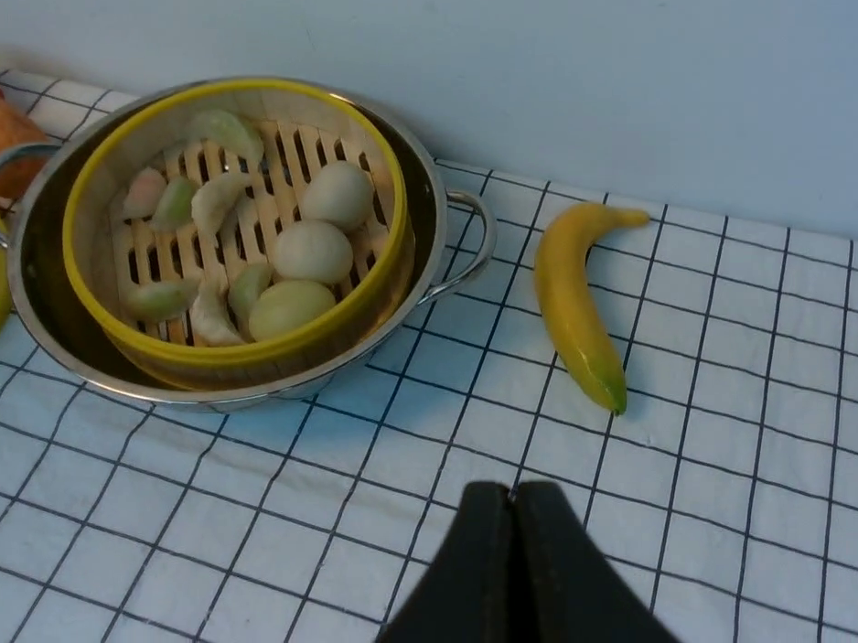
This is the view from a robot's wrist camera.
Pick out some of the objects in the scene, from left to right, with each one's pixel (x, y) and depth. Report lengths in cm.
- dumpling: [144, 193]; 55.9 cm
- dumpling: [163, 300]; 51.4 cm
- dumpling: [173, 208]; 55.0 cm
- dumpling: [209, 206]; 53.9 cm
- dumpling: [211, 326]; 49.2 cm
- dumpling: [228, 130]; 57.5 cm
- dumpling: [254, 279]; 50.7 cm
- yellow steamer basket: [303, 128]; 58.9 cm
- white egg: [317, 251]; 50.8 cm
- white egg: [340, 194]; 53.1 cm
- yellow banana: [574, 326]; 55.5 cm

